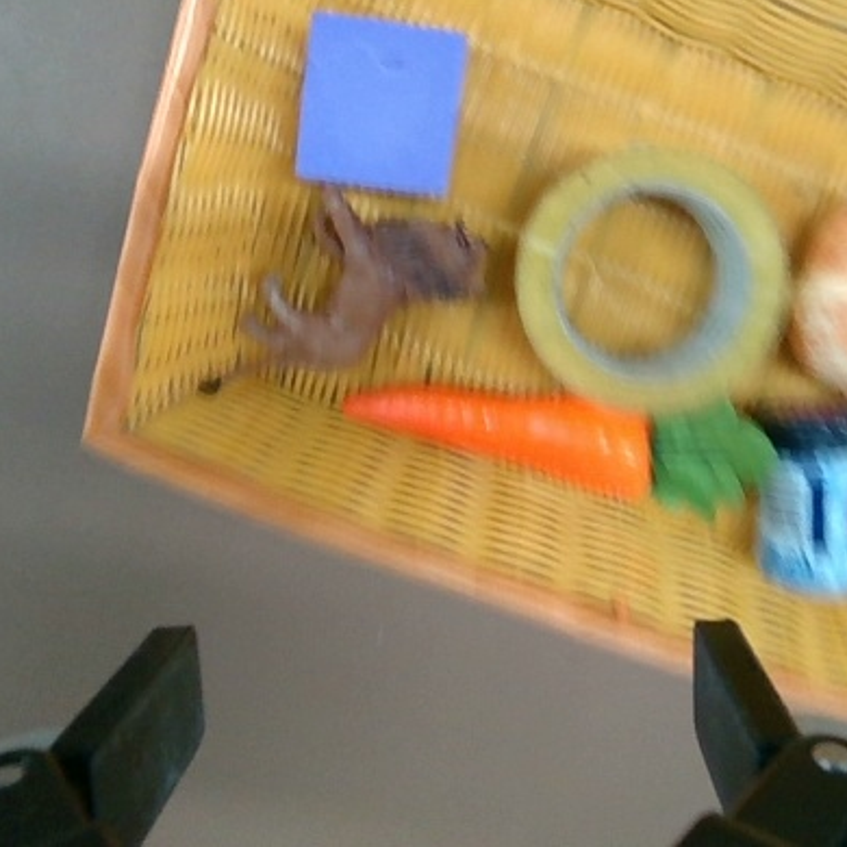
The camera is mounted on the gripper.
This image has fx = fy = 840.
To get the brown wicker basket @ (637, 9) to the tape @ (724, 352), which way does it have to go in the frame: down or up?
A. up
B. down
B
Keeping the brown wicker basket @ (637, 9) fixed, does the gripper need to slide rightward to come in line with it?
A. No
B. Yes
B
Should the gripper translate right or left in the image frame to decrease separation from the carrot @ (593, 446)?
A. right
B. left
A
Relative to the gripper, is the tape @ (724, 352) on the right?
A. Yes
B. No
A
